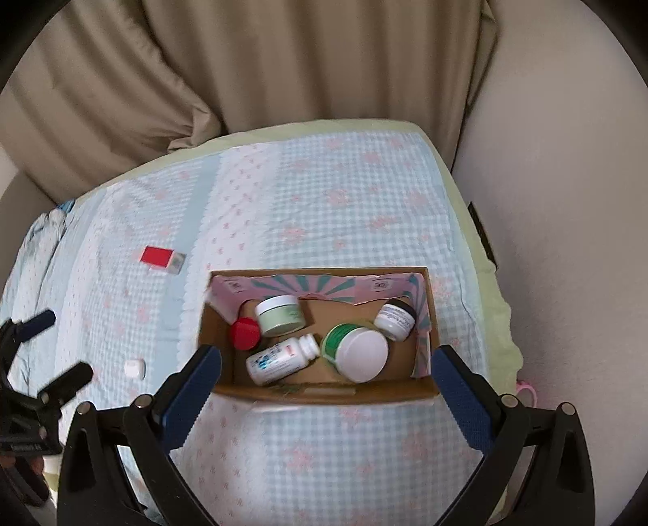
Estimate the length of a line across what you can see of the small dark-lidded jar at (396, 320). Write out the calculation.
Actual span ≈ 5.6 cm
Edge pixels: (379, 310), (412, 329)
Span in pixels = √((412 − 379)² + (329 − 310)²) = 38 px
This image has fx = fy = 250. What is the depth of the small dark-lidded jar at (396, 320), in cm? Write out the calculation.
Distance from the camera = focal length × actual span ÷ span in pixels = 250 × 5.6 ÷ 38 = 36.8 cm
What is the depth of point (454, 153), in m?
0.72
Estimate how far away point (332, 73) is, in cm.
58.5
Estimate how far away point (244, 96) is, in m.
0.61
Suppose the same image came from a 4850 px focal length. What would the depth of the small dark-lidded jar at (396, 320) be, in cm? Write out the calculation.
Distance from the camera = focal length × actual span ÷ span in pixels = 4850 × 5.6 ÷ 38 = 714.7 cm
